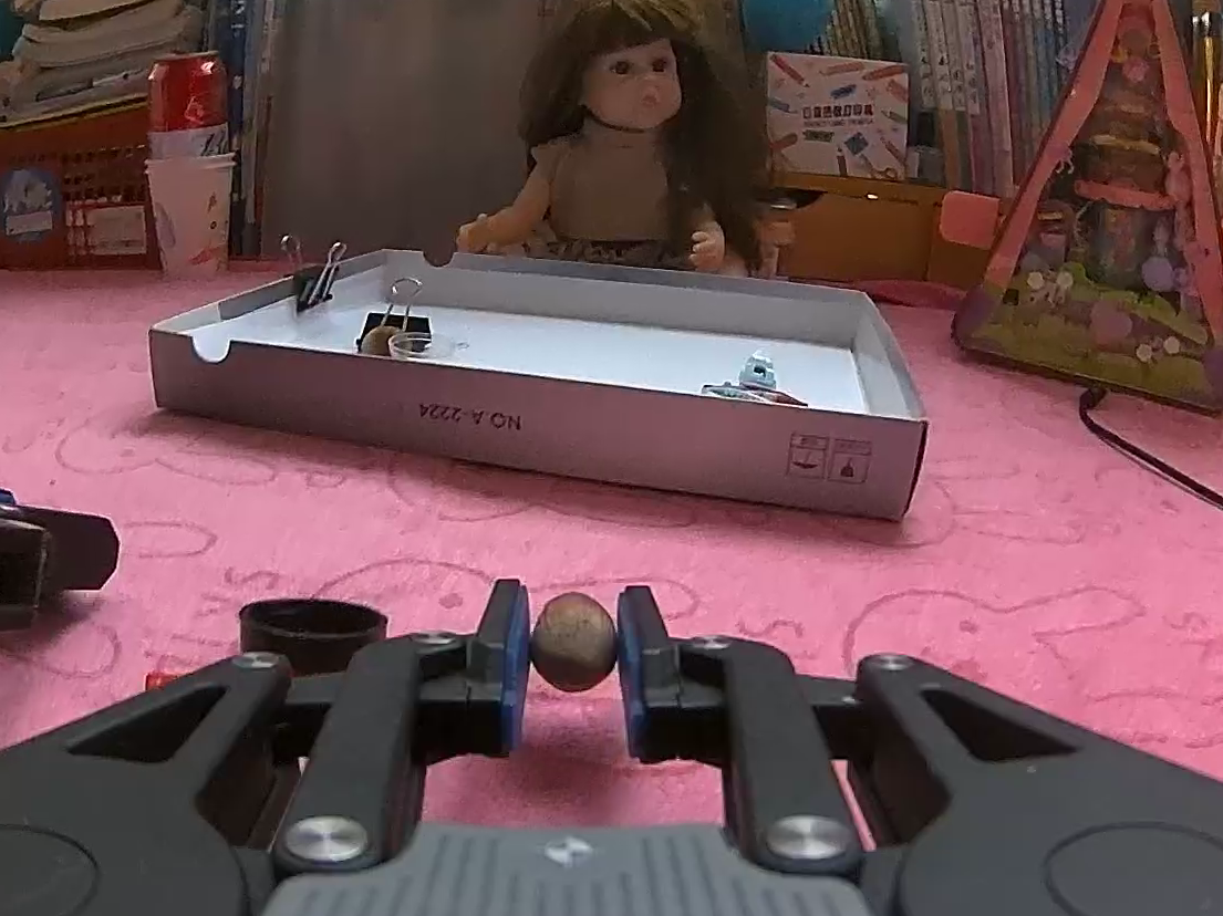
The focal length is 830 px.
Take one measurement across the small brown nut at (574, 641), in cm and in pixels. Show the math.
Actual size ≈ 1.7 cm
Edge pixels: (574, 592), (574, 691)
Size in pixels = 691 − 592 = 99 px
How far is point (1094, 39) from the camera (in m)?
0.361
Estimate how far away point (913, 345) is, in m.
0.482
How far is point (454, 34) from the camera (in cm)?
62.7
